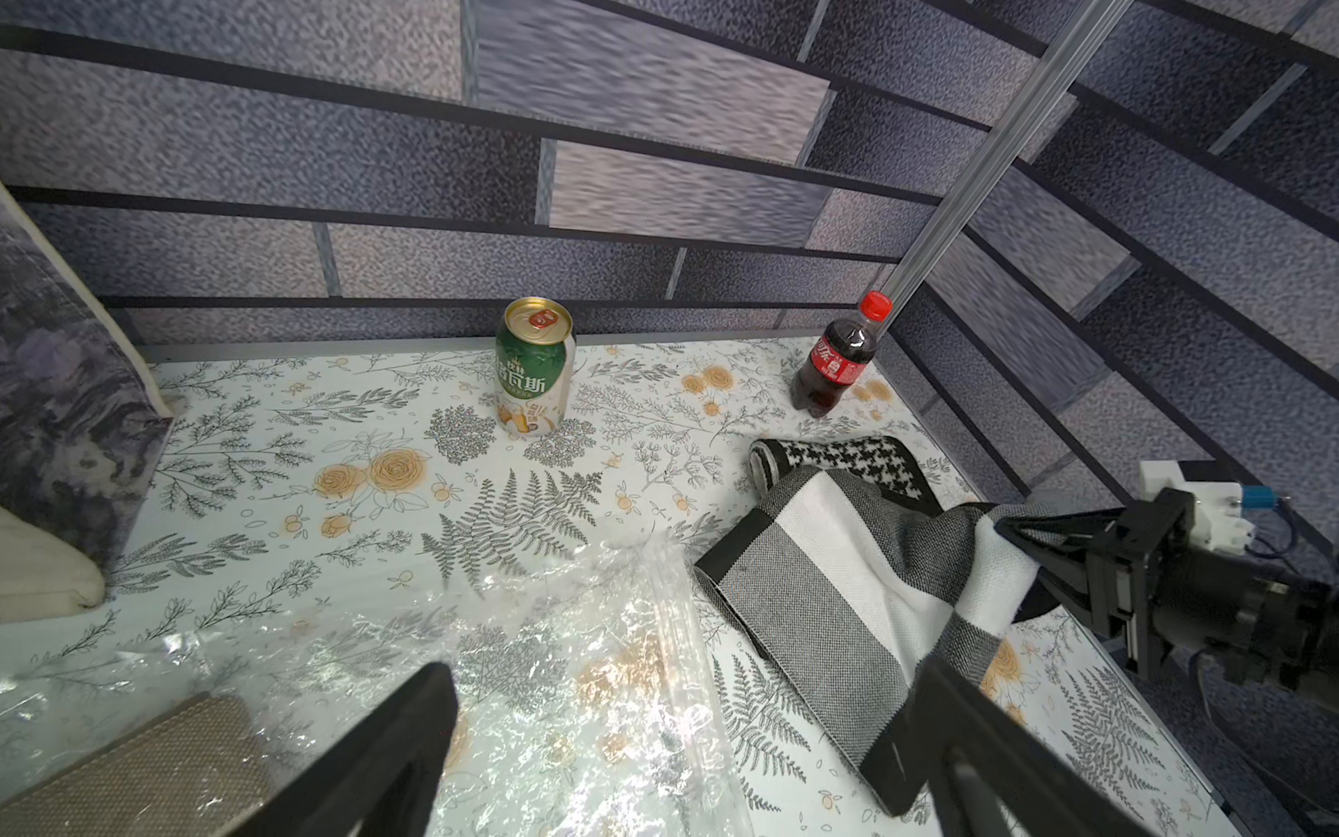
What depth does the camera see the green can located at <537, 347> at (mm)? 372
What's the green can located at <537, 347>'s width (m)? 0.061
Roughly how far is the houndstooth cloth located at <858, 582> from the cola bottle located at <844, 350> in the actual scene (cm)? 24.4
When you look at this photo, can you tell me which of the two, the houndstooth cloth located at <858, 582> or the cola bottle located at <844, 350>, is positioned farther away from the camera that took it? cola bottle
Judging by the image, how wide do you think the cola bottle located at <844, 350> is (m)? 0.059
